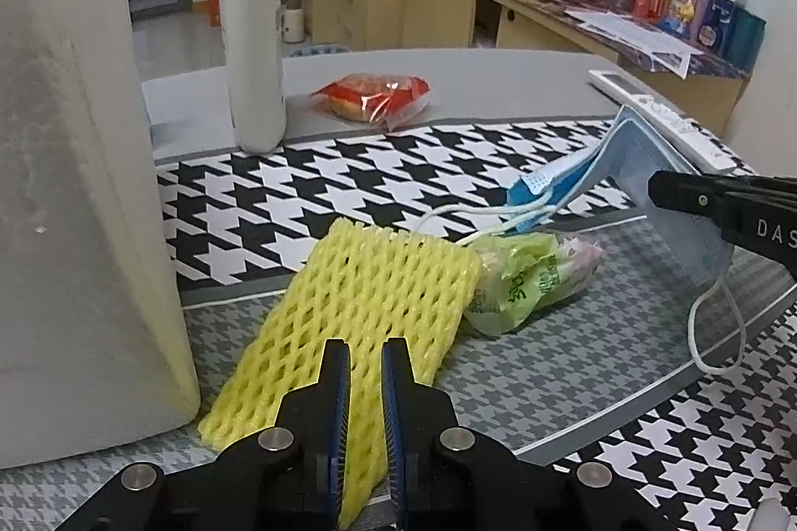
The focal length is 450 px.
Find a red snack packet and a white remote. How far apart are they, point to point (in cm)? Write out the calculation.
Red snack packet: pixel (386, 100), depth ~ 30.7 cm
White remote: pixel (692, 143), depth ~ 32.2 cm
Offset across the image ~ 28.5 cm
Depth offset = 32.2 - 30.7 = 1.5 cm
Distance = sqrt(offset across the image**2 + depth offset**2) = sqrt(28.5**2 + 1.5**2) = 28.5 cm
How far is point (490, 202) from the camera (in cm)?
26.5
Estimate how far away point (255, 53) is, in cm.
24.2
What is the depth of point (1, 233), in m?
0.07
